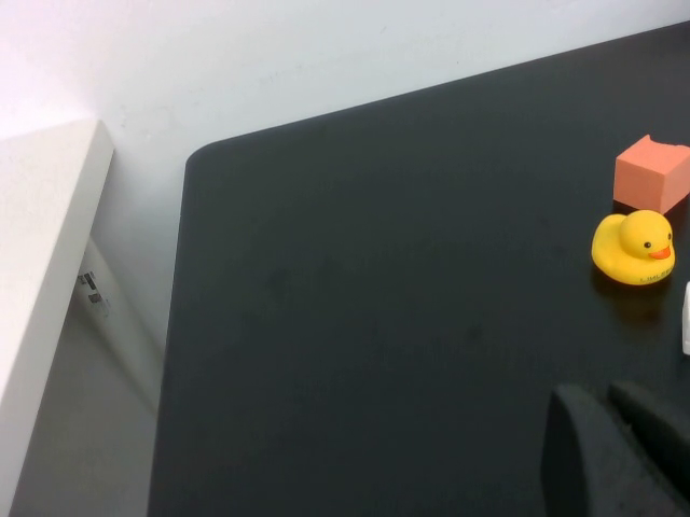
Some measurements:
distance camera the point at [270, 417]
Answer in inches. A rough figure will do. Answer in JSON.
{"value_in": 16}
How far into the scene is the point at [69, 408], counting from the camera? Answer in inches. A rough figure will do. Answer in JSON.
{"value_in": 36}
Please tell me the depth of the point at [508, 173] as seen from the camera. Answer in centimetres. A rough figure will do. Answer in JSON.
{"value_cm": 56}
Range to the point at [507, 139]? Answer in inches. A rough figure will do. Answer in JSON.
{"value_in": 24}
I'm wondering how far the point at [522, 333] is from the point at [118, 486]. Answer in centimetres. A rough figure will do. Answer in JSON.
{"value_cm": 81}
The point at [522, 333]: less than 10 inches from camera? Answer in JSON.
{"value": false}
